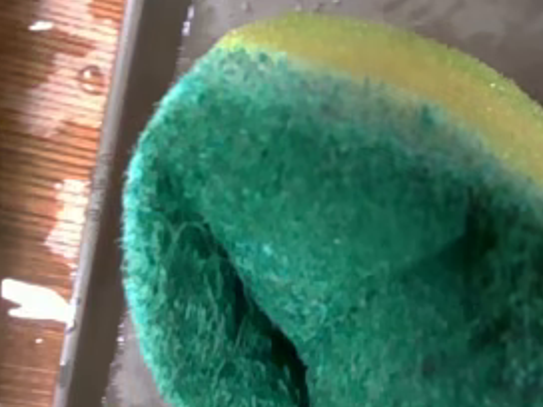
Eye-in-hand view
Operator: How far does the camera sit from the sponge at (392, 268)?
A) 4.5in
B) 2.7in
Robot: B)
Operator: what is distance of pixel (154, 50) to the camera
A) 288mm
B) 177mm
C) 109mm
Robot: B)
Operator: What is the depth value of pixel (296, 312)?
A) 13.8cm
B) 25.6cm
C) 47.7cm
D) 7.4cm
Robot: D)
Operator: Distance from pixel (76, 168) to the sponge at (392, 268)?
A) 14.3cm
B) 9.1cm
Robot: A)
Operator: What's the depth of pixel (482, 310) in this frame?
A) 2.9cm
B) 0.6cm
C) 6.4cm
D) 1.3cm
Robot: C)
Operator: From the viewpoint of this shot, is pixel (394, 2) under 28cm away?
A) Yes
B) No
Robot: A)
